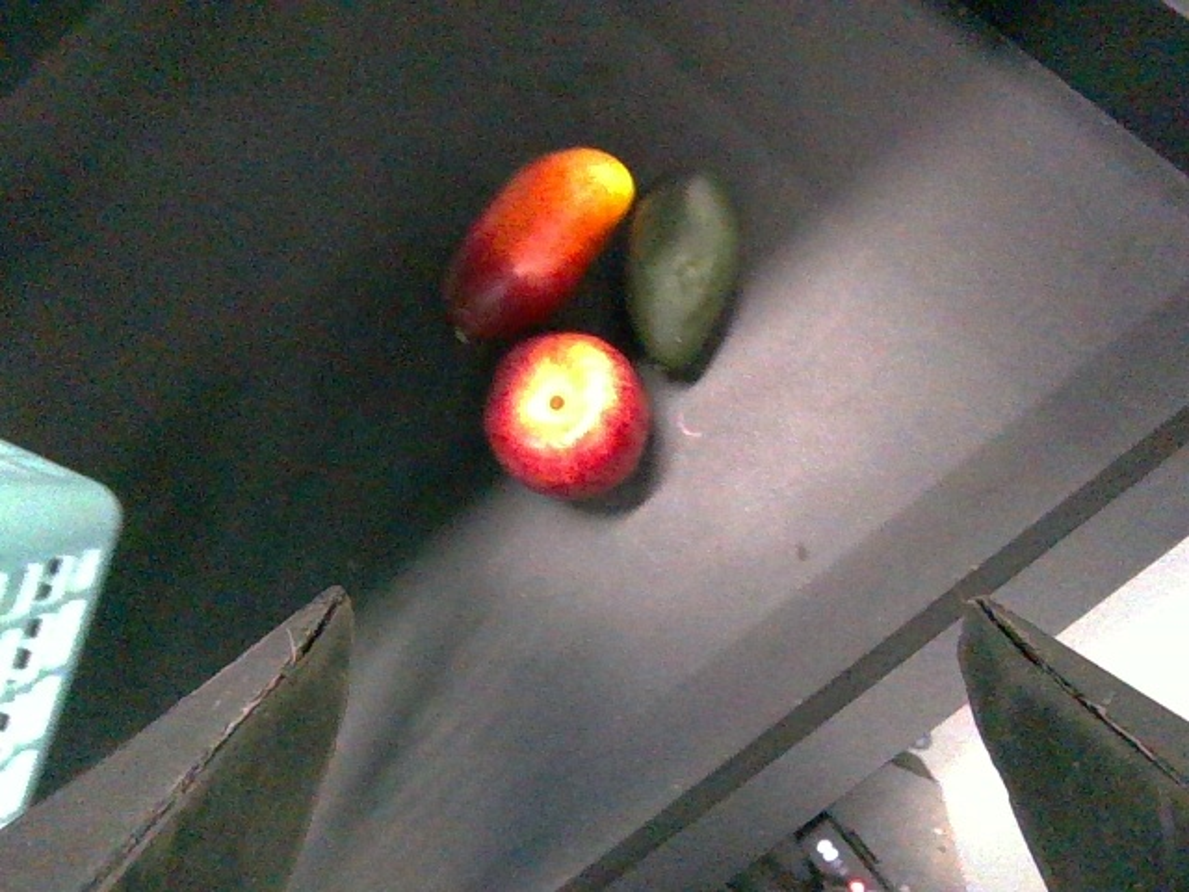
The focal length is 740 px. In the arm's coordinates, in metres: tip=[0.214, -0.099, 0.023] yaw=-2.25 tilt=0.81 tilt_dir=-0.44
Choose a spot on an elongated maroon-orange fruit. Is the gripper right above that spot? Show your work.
Elongated maroon-orange fruit: pixel (534, 240)
Where the gripper would land: (739, 641)
Gap right in the picture ~ -0.092 m
Gap up in the picture ~ 0.194 m
Picture right, in the arm's axes = (cos(yaw), sin(yaw)) = (cos(-2.25), sin(-2.25)) = (-0.628, -0.778)
Picture up, in the arm's axes = (-sin(yaw), cos(yaw)) = (0.778, -0.628)
Move = gap right * picture right + gap up * picture up = -0.092 * (-0.628, -0.778) + 0.194 * (0.778, -0.628) = (0.209, -0.050) m
Target = tip + move = (0.214, -0.099) + (0.209, -0.050) = (0.423, -0.149) m
Distance to move = sqrt(0.209**2 + (-0.050)**2) = 0.215 m
Lined up (within 0.02 m)? 0.215 >= 0.02, so no
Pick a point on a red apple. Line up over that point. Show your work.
Red apple: pixel (569, 415)
Where the gripper would land: (739, 641)
Gap right in the picture ~ -0.068 m
Gap up in the picture ~ 0.095 m
Picture right, in the arm's axes = (cos(yaw), sin(yaw)) = (cos(-2.25), sin(-2.25)) = (-0.628, -0.778)
Picture up, in the arm's axes = (-sin(yaw), cos(yaw)) = (0.778, -0.628)
Move = gap right * picture right + gap up * picture up = -0.068 * (-0.628, -0.778) + 0.095 * (0.778, -0.628) = (0.117, -0.007) m
Target = tip + move = (0.214, -0.099) + (0.117, -0.007) = (0.331, -0.106) m
Distance to move = sqrt(0.117**2 + (-0.007)**2) = 0.117 m
Lined up to begin with (within 0.02 m)? 0.117 >= 0.02, so no
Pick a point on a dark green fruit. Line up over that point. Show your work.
Dark green fruit: pixel (680, 268)
Where the gripper would land: (739, 641)
Gap right in the picture ~ -0.020 m
Gap up in the picture ~ 0.174 m
Picture right, in the arm's axes = (cos(yaw), sin(yaw)) = (cos(-2.25), sin(-2.25)) = (-0.628, -0.778)
Picture up, in the arm's axes = (-sin(yaw), cos(yaw)) = (0.778, -0.628)
Move = gap right * picture right + gap up * picture up = -0.020 * (-0.628, -0.778) + 0.174 * (0.778, -0.628) = (0.148, -0.094) m
Target = tip + move = (0.214, -0.099) + (0.148, -0.094) = (0.362, -0.193) m
Distance to move = sqrt(0.148**2 + (-0.094)**2) = 0.175 m
Lined up to begin with (within 0.02 m)? 0.175 >= 0.02, so no
